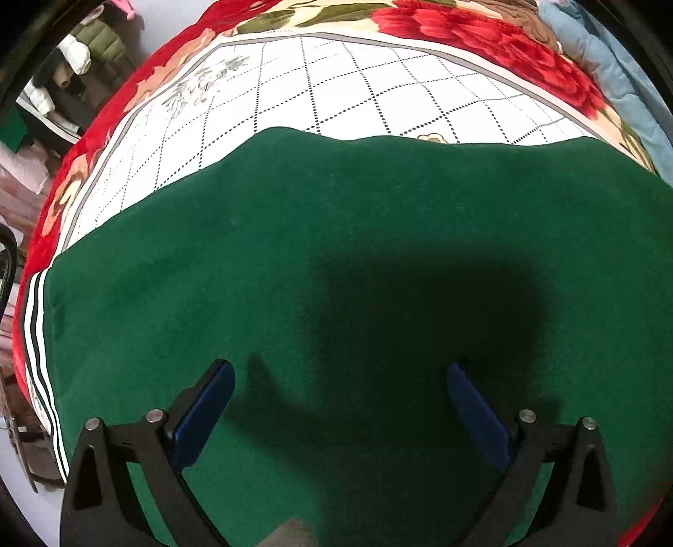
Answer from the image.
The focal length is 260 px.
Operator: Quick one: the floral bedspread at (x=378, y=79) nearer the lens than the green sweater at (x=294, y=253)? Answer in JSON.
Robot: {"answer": false}
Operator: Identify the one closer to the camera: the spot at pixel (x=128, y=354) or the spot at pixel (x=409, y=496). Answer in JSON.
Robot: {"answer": "spot at pixel (x=409, y=496)"}
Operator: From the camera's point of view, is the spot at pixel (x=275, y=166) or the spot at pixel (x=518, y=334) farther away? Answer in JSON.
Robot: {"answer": "spot at pixel (x=275, y=166)"}
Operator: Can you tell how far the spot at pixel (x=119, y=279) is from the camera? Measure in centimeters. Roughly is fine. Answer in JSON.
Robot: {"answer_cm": 13}
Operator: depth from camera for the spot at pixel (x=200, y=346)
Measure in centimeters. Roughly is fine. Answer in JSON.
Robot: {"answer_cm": 11}
